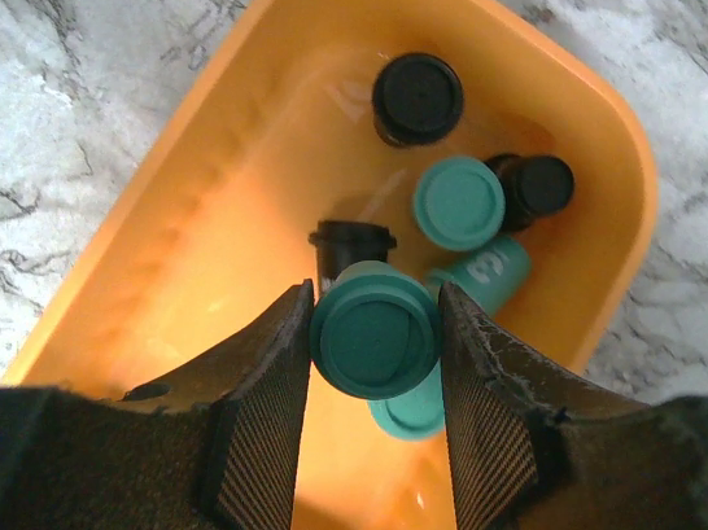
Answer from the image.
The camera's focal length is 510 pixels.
Q: Test: the black cap at [416, 91] width greater than 1.5 centimeters? Write 1 for yes and 0 for no.
A: 1
Q: How far is the black cap at [416, 91] from where the picture was taken?
A: 19.4 centimeters
